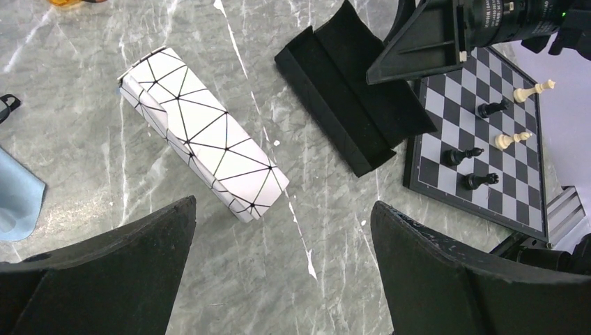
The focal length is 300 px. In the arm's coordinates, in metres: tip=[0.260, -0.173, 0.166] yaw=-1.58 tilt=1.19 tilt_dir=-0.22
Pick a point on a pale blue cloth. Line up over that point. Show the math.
Pale blue cloth: pixel (21, 186)
Where the gripper would land: (212, 222)
Gap right in the picture ≈ -0.142 m
Gap up in the picture ≈ 0.020 m
Picture right, in the arm's axes = (cos(yaw), sin(yaw)) = (cos(-1.58), sin(-1.58)) = (-0.009, -1.000)
Picture up, in the arm's axes = (-sin(yaw), cos(yaw)) = (1.000, -0.009)
Move = gap right · picture right + gap up · picture up = -0.142 · (-0.009, -1.000) + 0.020 · (1.000, -0.009) = (0.021, 0.142) m
New position = tip + move = (0.260, -0.173) + (0.021, 0.142) = (0.281, -0.031) m
Length of the move = √(0.021² + 0.142²) = 0.144 m
Lined up before moving (within 0.02 m)? 0.144 ≥ 0.02, so no
